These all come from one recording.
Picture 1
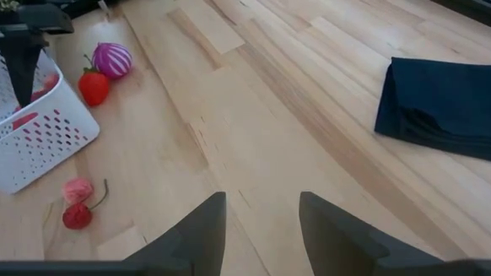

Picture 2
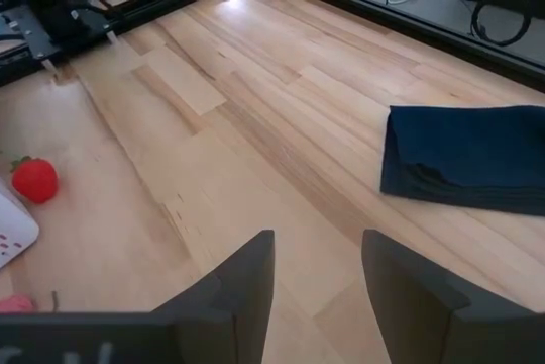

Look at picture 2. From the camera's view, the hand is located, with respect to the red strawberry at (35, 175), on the right.
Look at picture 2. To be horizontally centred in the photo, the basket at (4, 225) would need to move right.
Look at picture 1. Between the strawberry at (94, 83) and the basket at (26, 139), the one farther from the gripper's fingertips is the strawberry.
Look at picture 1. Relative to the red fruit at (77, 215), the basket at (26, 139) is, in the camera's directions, 53mm to the left, 76mm up and 3mm forward.
